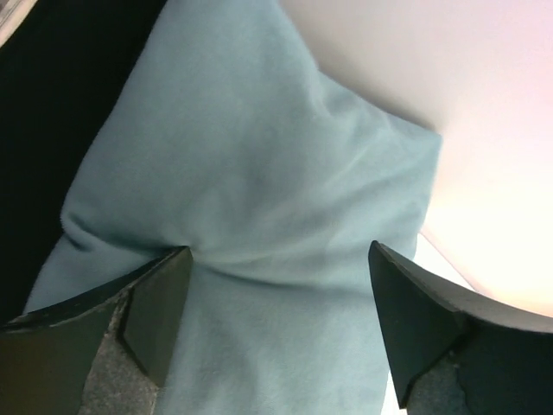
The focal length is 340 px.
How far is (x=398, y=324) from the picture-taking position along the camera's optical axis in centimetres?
11.0

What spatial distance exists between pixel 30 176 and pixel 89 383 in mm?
89

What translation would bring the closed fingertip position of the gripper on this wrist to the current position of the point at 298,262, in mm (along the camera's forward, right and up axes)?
(23, 10, -9)

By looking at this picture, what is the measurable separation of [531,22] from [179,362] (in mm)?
203

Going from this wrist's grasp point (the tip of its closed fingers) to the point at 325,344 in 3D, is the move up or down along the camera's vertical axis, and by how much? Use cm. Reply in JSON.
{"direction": "down", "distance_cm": 5.5}

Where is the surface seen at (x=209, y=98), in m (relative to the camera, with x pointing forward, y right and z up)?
(0.141, -0.030, 0.046)

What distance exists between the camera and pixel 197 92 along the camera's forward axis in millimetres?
138

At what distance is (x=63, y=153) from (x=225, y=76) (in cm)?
7.1

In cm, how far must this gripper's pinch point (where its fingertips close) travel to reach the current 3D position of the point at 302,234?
2.3

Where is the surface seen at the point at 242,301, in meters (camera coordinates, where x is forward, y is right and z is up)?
(0.161, -0.018, -0.044)

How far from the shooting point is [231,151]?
5.90 inches

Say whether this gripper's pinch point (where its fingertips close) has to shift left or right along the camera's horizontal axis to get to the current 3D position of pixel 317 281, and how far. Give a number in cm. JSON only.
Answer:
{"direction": "right", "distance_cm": 2.1}

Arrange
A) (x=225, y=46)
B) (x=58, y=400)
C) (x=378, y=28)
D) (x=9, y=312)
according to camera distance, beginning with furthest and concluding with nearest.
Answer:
1. (x=378, y=28)
2. (x=225, y=46)
3. (x=9, y=312)
4. (x=58, y=400)

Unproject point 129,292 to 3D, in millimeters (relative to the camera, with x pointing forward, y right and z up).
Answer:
(90, -41, -22)

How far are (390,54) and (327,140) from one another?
0.191ft

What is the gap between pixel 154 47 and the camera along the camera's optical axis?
13.0 cm

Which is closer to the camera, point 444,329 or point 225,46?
point 444,329

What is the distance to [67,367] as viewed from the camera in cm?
6.4

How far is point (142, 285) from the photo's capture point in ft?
0.32

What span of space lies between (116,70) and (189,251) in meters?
0.08

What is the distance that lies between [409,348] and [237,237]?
85 millimetres

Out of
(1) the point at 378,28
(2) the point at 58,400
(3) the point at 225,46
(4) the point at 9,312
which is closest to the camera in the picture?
(2) the point at 58,400

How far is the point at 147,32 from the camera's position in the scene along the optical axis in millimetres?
147

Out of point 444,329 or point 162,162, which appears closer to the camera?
point 444,329

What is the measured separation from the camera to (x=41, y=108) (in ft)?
0.42

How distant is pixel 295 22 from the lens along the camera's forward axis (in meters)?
0.18

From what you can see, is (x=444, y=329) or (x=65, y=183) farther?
(x=65, y=183)
